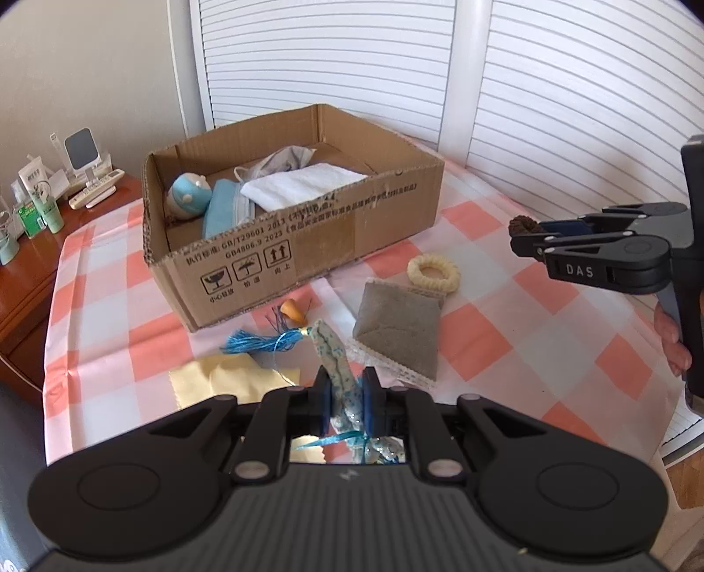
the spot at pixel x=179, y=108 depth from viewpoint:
77 centimeters
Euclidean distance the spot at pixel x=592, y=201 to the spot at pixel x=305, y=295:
43 centimeters
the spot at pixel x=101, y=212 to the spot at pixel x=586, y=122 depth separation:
17 centimeters
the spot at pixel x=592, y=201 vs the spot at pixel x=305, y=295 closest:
the spot at pixel x=305, y=295
